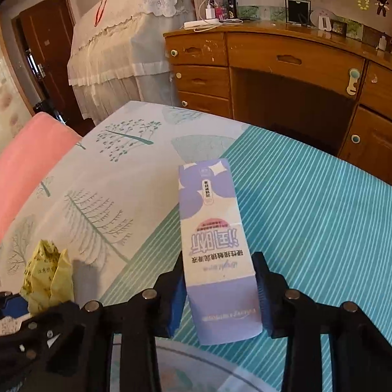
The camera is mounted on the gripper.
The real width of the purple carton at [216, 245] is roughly 1.3 in.
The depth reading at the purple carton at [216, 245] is 4.0 in.
